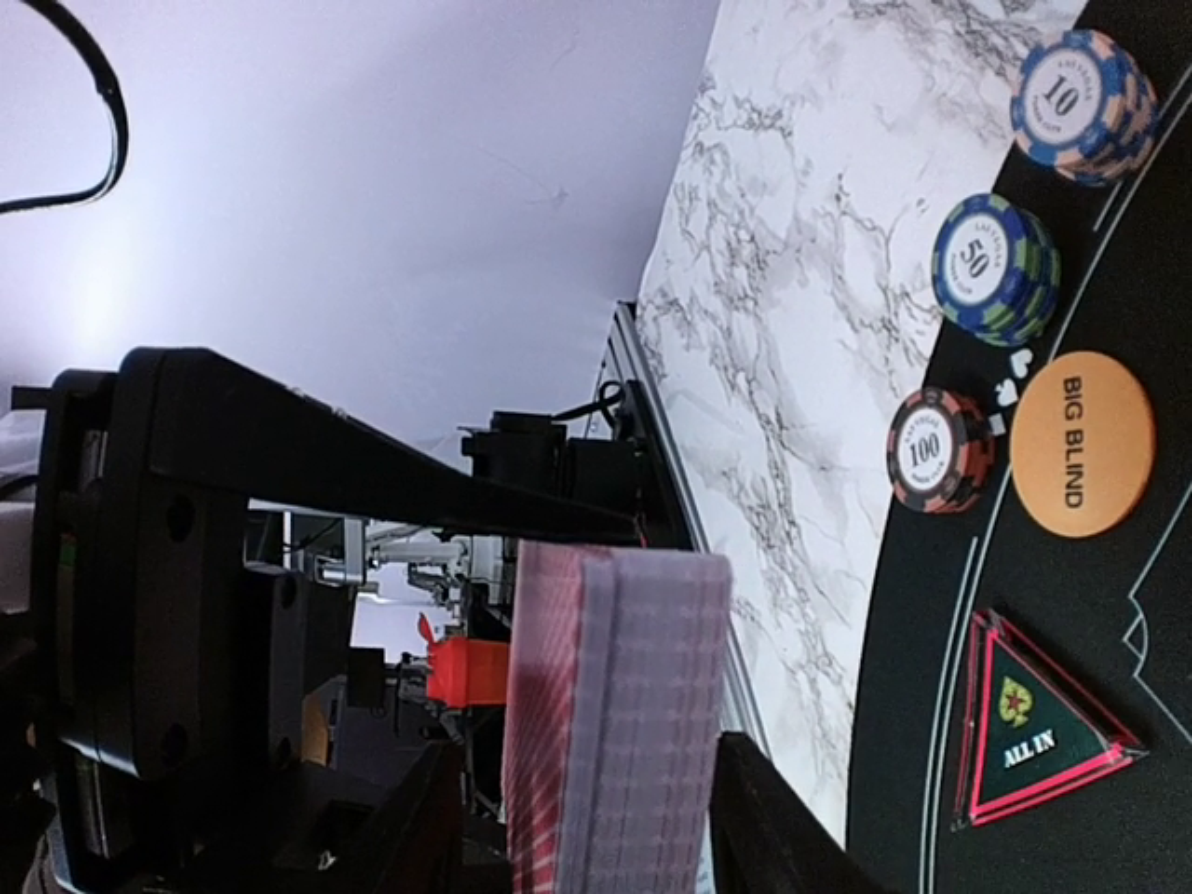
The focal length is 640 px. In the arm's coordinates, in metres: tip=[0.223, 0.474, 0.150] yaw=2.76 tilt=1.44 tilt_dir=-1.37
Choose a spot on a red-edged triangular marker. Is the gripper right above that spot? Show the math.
Red-edged triangular marker: pixel (1040, 736)
Where the gripper would land: (587, 767)
Error right in the image ≈ -0.014 m (measured parallel to the ground, though from here the point appears right of the landing spot)
Error up in the image ≈ -0.008 m (measured parallel to the ground, though from here the point appears above the landing spot)
Image right, in the arm's axes = (cos(yaw), sin(yaw)) = (cos(2.76), sin(2.76)) = (-0.928, 0.372)
Image up, in the arm's axes = (-sin(yaw), cos(yaw)) = (-0.372, -0.928)
Move = error right × image right + error up × image up = -0.014 × (-0.928, 0.372) + (-0.008) × (-0.372, -0.928) = (0.016, 0.002) m
New position = tip + move = (0.223, 0.474) + (0.016, 0.002) = (0.239, 0.476) m
Length of the move = √(0.016² + 0.002²) = 0.016 m
Lined up (within 0.02 m)? 0.016 < 0.02, so yes
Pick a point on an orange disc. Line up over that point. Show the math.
Orange disc: pixel (1083, 436)
Where the gripper would land: (587, 767)
Error right in the image ≈ 0.024 m
Error up in the image ≈ 0.064 m
Image right, in the arm's axes = (cos(yaw), sin(yaw)) = (cos(2.76), sin(2.76)) = (-0.928, 0.372)
Image up, in the arm's axes = (-sin(yaw), cos(yaw)) = (-0.372, -0.928)
Move = error right × image right + error up × image up = 0.024 × (-0.928, 0.372) + 0.064 × (-0.372, -0.928) = (-0.046, -0.050) m
New position = tip + move = (0.223, 0.474) + (-0.046, -0.050) = (0.177, 0.424) m
Length of the move = √((-0.046)² + (-0.050)²) = 0.068 m
Lined up already (within 0.02 m)? 0.068 ≥ 0.02, so no
